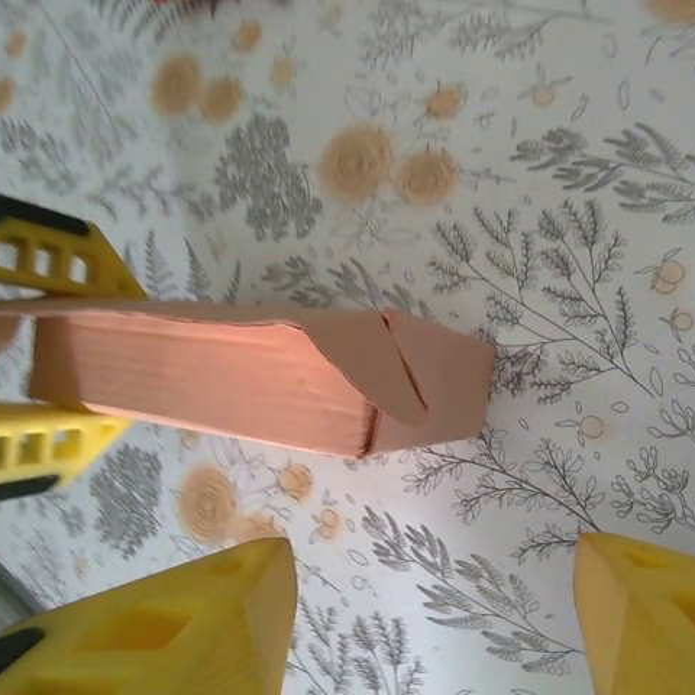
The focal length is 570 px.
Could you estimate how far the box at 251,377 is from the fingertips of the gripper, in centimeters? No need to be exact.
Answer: around 9 centimeters
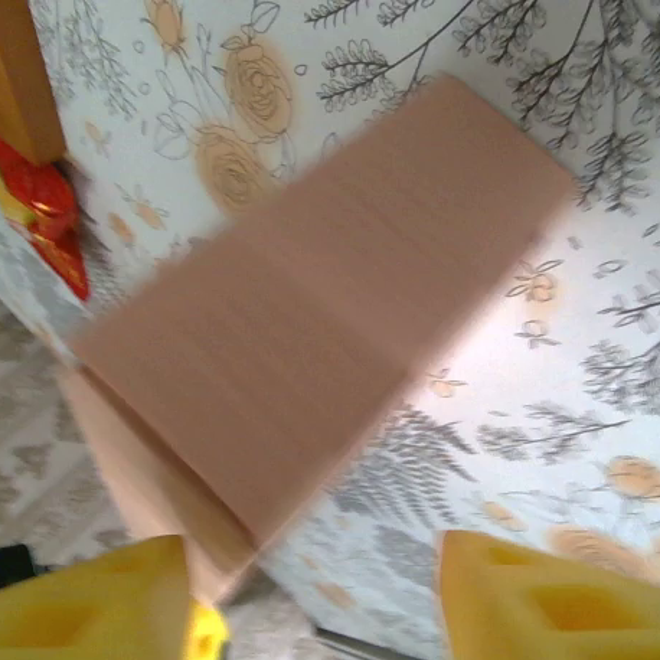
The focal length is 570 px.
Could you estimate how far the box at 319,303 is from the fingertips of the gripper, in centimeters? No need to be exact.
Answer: around 4 centimeters
